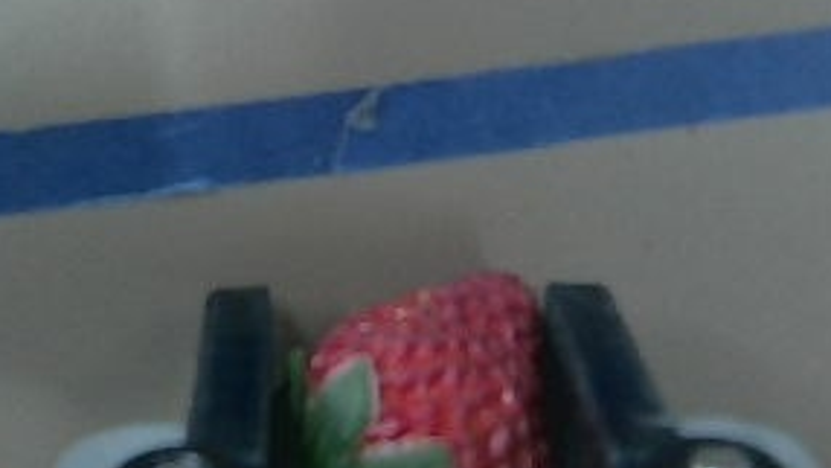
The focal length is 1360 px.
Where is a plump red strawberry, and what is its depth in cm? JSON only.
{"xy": [416, 399], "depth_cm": 13.5}
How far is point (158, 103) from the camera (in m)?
0.148
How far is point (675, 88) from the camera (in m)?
0.156
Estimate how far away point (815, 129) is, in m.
0.159
